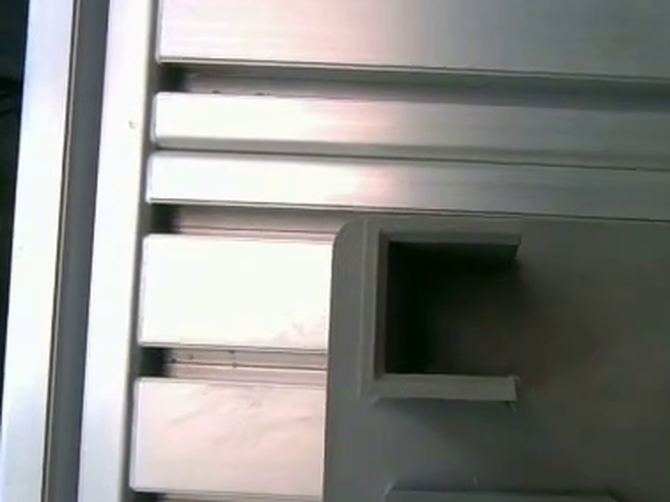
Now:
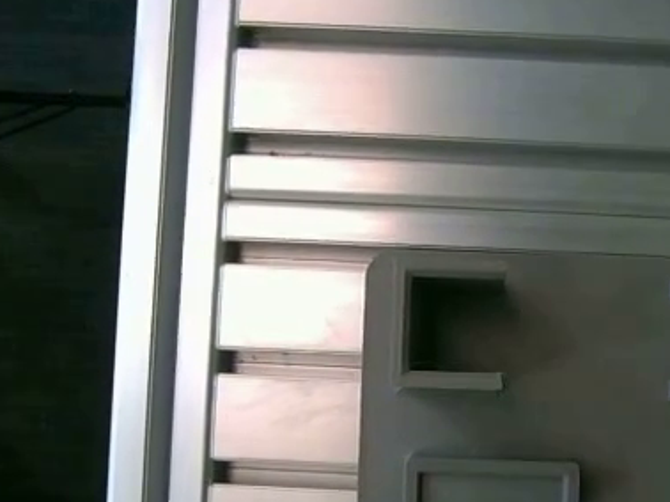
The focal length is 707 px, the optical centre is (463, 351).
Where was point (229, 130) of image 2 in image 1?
[156, 59]
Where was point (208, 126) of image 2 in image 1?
[128, 54]
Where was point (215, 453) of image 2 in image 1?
[136, 481]
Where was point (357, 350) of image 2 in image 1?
[322, 346]
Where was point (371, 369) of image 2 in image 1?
[338, 371]
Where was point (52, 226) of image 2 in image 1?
hidden
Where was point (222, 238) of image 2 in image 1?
[146, 200]
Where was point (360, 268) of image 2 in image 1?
[326, 239]
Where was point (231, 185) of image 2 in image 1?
[158, 131]
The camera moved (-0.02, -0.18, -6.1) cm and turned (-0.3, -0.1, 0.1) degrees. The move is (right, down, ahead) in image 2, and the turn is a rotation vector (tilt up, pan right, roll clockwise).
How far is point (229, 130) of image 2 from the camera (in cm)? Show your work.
In image 1: (156, 59)
Lens distortion: small
With the camera's turn undone = (156, 59) rotated by (0.3, 0.1, -0.1) degrees = (156, 55)
Disparity in y = 55 - 130 = -75 px
Pixels from centre = 55 - 351 = -296 px
Depth = (focal length * move down - pixels from centre * move ahead) / disparity = (707 * (-0.18) - (-296) * (-6.1)) / (-75) = (-127.26 - 1805.6) / (-75) = -1932.86 / (-75) = 25.8 cm
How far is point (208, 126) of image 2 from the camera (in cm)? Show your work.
In image 1: (128, 54)
Lens distortion: small
With the camera's turn undone = (128, 54) rotated by (0.3, 0.1, -0.1) degrees = (128, 50)
Disparity in x = 128 - 208 = -80 px
Pixels from centre = 128 - 463 = -335 px
Depth = (focal length * move right - pixels from centre * move ahead) / disparity = (707 * (-0.02) - (-335) * (-6.1)) / (-80) = (-14.14 - 2043.5) / (-80) = -2057.64 / (-80) = 25.7 cm
